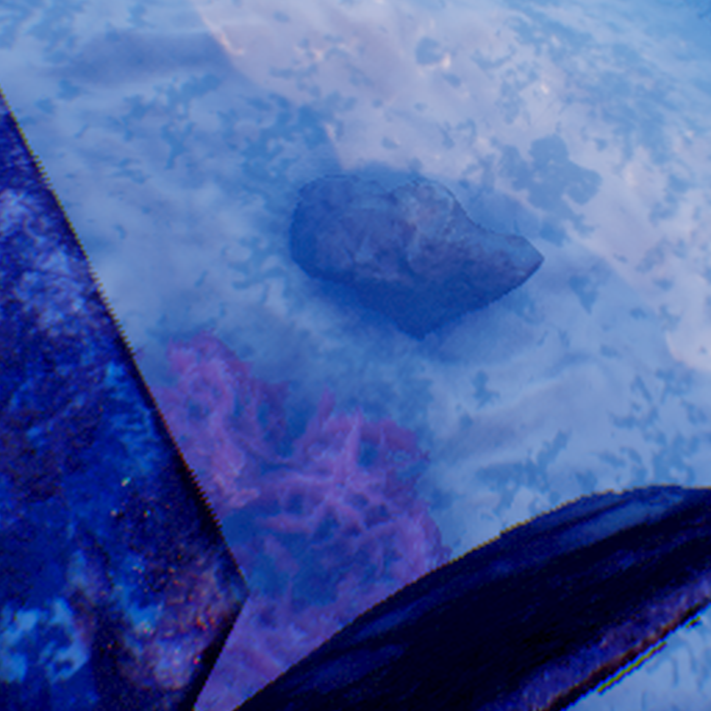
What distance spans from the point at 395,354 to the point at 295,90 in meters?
3.39

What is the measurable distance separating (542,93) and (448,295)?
3991mm

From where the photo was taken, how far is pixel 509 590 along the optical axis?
273cm

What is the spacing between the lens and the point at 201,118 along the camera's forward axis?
10071 mm

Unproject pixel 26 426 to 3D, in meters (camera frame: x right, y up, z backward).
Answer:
(-0.81, -0.15, -2.54)

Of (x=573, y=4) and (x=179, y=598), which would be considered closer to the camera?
(x=179, y=598)

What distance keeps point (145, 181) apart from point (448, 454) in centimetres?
425

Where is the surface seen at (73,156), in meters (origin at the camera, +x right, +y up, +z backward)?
(-2.82, 2.09, -9.47)

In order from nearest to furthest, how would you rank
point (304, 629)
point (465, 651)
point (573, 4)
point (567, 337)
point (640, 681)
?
point (465, 651), point (304, 629), point (640, 681), point (567, 337), point (573, 4)

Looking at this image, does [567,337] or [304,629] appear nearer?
[304,629]

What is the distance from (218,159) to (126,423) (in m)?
7.93

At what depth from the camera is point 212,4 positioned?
10586 millimetres

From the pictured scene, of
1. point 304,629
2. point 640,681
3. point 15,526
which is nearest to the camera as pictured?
point 15,526

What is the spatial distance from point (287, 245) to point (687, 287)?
4992mm

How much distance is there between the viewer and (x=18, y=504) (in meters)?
2.52

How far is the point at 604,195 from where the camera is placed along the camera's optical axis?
438 inches

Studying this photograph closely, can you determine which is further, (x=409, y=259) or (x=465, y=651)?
(x=409, y=259)

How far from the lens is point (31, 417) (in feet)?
8.33

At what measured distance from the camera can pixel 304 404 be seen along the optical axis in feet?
31.1

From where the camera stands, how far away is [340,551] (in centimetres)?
877

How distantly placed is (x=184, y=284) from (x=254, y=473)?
211 cm

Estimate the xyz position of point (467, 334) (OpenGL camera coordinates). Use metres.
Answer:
(1.30, 0.27, -10.11)

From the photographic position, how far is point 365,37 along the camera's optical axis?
10.9 metres
